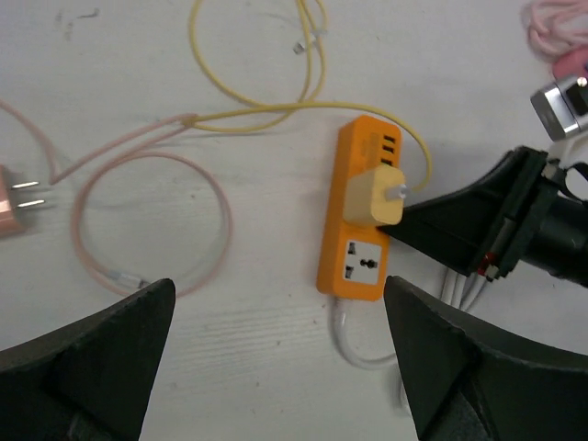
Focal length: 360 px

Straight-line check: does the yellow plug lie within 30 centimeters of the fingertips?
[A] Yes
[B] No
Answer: A
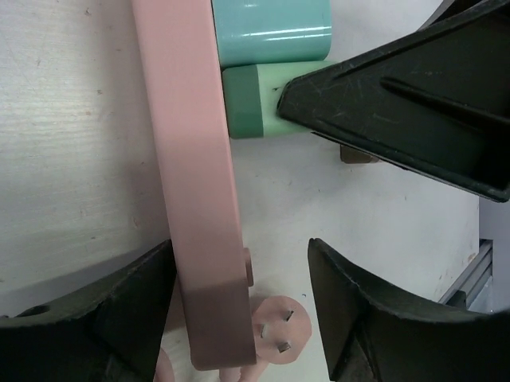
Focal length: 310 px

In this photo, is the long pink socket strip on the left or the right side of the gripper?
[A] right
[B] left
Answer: B
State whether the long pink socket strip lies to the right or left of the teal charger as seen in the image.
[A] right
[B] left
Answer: B
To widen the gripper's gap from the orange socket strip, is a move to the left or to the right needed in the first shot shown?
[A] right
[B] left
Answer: B
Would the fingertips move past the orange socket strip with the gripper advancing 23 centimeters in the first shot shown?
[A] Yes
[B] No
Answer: A
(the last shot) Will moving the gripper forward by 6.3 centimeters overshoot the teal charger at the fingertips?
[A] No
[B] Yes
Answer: B
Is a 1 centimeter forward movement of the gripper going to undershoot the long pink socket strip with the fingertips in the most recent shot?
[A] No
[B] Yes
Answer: B
